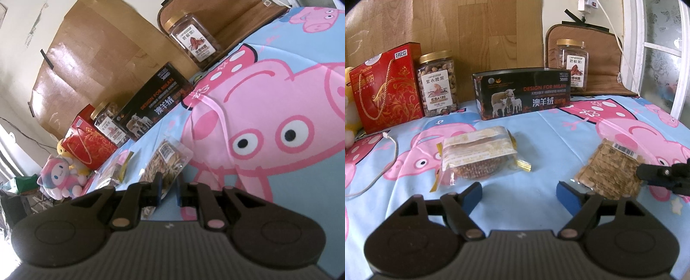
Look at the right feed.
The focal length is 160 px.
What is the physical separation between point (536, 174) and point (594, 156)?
0.071 meters

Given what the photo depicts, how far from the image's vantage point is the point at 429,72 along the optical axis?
285mm

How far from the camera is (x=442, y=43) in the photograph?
13.92 inches

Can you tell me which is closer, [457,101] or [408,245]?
[408,245]

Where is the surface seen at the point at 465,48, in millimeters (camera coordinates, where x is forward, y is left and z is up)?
(387, 165, 294)

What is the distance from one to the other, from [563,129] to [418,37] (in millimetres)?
478

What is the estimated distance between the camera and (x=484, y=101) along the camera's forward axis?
10.63 inches

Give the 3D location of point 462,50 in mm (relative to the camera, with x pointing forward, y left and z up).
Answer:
(389, 172, 287)

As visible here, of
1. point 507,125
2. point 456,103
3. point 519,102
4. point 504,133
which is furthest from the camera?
point 456,103

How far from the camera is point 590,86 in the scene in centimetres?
50.5

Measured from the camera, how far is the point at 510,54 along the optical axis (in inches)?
17.25

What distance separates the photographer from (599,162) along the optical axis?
16.4 cm

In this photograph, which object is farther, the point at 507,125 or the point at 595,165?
the point at 507,125

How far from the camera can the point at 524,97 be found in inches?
11.59

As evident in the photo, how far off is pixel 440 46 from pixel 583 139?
0.453 meters

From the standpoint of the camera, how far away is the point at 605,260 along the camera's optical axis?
0.134 feet

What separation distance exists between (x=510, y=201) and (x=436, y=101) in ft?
0.980

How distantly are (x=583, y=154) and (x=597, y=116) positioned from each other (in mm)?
141

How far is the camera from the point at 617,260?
0.039 meters

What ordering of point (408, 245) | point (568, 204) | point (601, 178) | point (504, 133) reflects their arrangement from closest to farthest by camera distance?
point (408, 245)
point (568, 204)
point (601, 178)
point (504, 133)

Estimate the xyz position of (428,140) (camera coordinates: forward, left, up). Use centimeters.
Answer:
(23.4, 15.3, 1.2)

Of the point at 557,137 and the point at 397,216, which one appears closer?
the point at 397,216

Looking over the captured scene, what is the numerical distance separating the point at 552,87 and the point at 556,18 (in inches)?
12.88
